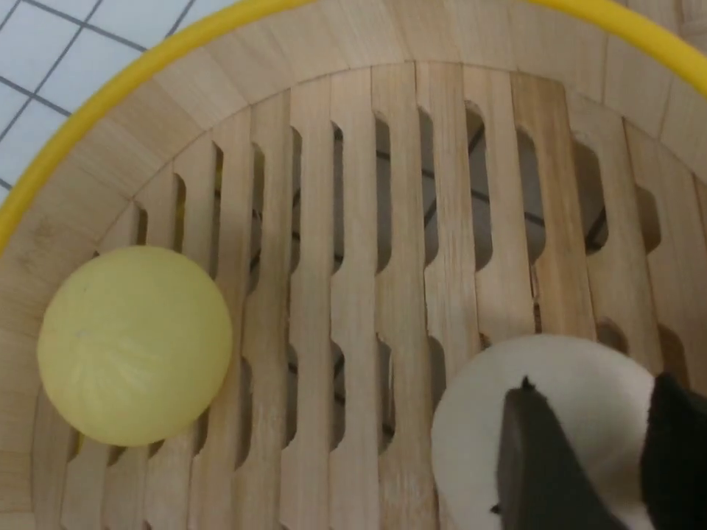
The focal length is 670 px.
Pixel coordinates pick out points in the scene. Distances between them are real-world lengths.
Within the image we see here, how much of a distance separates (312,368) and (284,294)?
25 mm

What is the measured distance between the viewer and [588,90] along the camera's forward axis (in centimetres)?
18.9

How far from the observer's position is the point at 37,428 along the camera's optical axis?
205 mm

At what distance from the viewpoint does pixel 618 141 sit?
7.31 inches

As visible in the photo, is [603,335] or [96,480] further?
[96,480]

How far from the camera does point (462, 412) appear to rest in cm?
14.6

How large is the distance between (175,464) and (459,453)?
9.2 cm

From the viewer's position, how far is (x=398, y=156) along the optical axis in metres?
0.206

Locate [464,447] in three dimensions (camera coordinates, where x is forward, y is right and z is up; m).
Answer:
(0.143, 0.024, -0.039)

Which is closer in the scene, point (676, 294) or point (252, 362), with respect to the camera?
point (676, 294)

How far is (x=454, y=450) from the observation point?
0.479 ft

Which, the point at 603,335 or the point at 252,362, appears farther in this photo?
the point at 252,362

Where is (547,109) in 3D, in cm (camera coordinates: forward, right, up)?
(19.6, 5.6, 4.5)

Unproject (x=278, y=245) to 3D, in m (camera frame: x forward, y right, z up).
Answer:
(0.209, -0.024, 0.006)

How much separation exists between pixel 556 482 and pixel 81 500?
0.525 feet

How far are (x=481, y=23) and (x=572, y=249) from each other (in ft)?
0.220

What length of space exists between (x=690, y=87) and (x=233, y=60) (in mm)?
128

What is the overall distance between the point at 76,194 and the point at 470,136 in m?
0.124

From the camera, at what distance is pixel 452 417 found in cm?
14.8

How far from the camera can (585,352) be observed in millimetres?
138

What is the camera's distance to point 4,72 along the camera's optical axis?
31.5 cm
